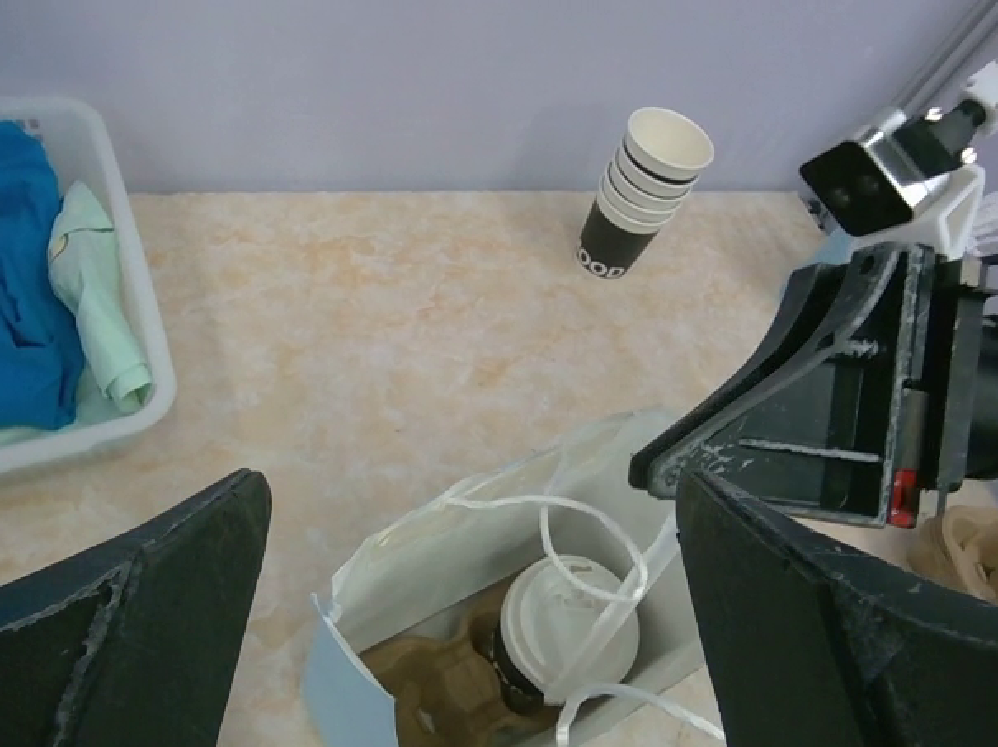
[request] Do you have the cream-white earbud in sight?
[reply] No.
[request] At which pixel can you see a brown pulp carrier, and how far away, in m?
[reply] (419, 701), 0.525 m
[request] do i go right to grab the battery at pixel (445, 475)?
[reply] Battery not visible.
